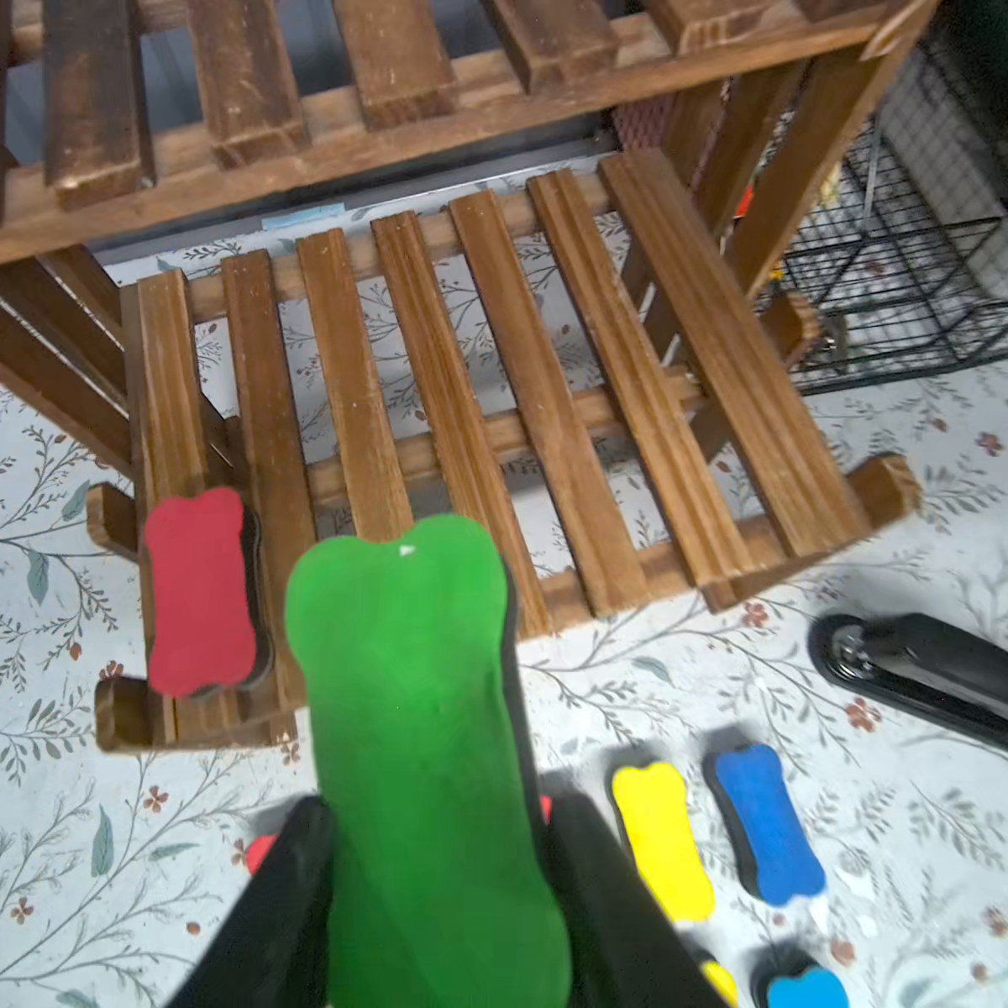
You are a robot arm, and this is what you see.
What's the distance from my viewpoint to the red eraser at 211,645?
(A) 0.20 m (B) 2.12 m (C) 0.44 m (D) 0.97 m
(A) 0.20 m
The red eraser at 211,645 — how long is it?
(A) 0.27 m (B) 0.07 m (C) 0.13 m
(B) 0.07 m
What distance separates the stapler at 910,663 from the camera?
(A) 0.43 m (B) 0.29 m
(B) 0.29 m
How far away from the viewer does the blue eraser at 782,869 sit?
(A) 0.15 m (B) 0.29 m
(B) 0.29 m
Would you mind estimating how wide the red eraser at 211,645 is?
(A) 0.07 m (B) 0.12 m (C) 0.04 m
(C) 0.04 m
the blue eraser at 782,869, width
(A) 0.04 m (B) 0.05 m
(A) 0.04 m
